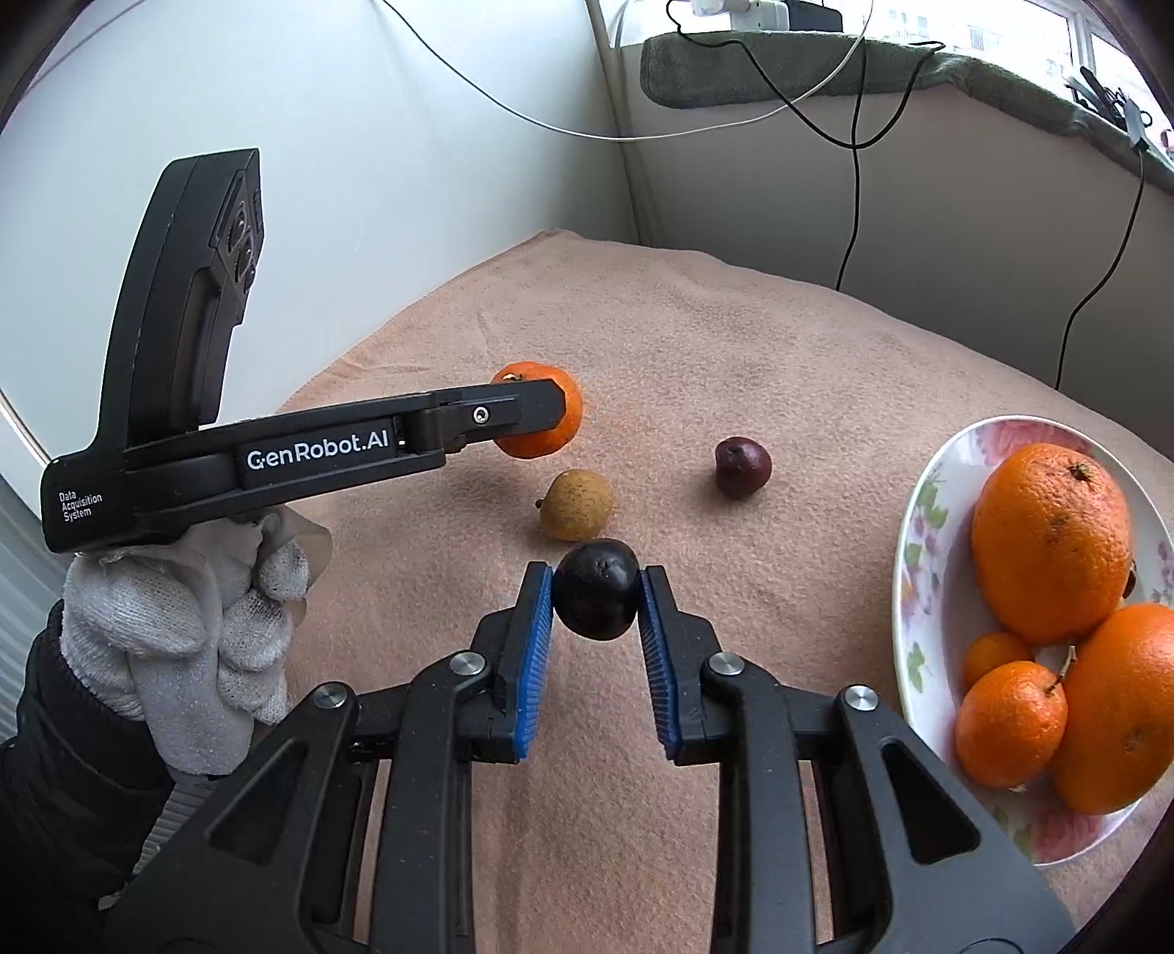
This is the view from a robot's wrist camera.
Is the width of the small yellow fruit at (577, 505) smaller than 0.51 inches? (yes/no) -> no
If the robot picked up the flowered white plate at (939, 610) and set it down at the small yellow fruit at (577, 505), would the object move farther from the camera or closer to the camera? -> farther
Would a person carrying the flowered white plate at (939, 610) over to the small yellow fruit at (577, 505) have to move it toward the right or the left side of the photo? -> left
Someone wants to drag the dark red fruit at (743, 461) to the flowered white plate at (939, 610). Do they drag it right or left in the picture? -> right
To end up at the flowered white plate at (939, 610), does the dark red fruit at (743, 461) have to move farther from the camera or closer to it? -> closer
Is the flowered white plate at (939, 610) down or up from the dark red fruit at (743, 461) as it appears in the image? -> down
